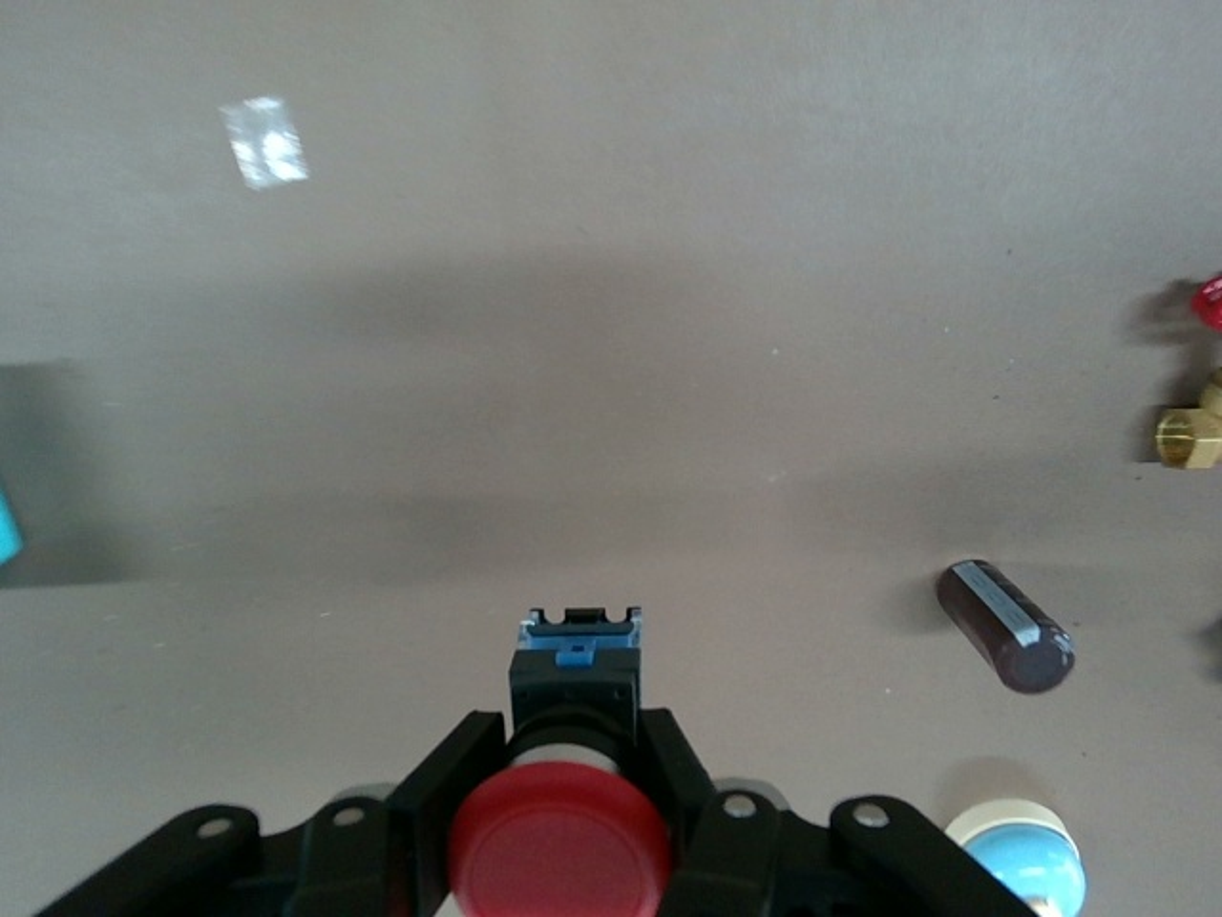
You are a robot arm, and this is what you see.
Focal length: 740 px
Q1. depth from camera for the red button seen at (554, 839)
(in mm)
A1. 120 mm or so.

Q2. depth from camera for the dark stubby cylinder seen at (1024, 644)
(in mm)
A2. 272 mm or so.

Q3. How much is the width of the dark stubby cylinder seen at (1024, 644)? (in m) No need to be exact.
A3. Around 0.03 m, I'd say.

